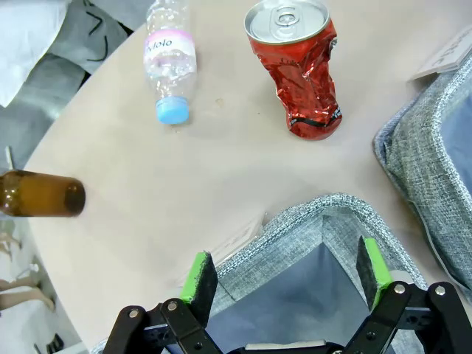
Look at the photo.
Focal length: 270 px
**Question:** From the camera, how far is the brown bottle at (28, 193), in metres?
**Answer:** 0.235 metres.

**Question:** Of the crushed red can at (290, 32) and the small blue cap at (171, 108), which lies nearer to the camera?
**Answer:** The crushed red can.

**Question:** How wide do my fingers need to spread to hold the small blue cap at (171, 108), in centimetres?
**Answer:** 3.2 centimetres.

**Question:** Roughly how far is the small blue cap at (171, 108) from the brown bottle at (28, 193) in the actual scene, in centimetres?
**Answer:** 19.0 centimetres.

